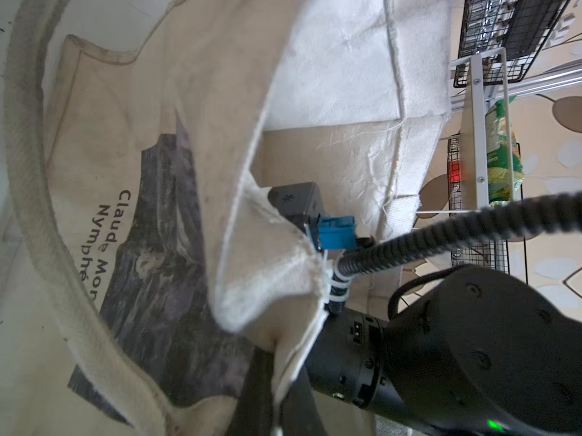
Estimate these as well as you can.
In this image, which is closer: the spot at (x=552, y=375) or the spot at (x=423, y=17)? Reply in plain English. The spot at (x=552, y=375), I think.
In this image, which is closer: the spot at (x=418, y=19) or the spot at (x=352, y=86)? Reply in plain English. The spot at (x=418, y=19), I think.
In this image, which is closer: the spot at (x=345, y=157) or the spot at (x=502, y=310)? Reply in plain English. The spot at (x=502, y=310), I think.
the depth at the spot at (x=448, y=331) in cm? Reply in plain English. About 11.5 cm.
